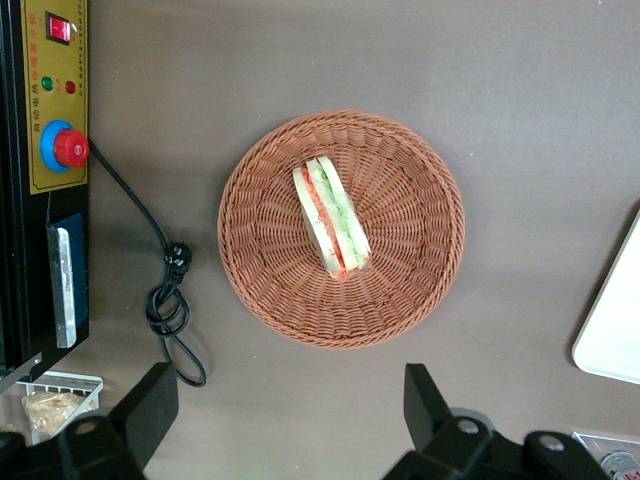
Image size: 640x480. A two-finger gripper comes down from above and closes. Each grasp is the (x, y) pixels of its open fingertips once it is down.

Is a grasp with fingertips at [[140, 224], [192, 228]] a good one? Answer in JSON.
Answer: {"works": false, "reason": "misses"}

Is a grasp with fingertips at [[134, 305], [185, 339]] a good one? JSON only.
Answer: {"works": false, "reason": "slips"}

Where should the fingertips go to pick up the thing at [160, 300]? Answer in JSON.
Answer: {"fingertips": [[142, 284], [192, 290]]}

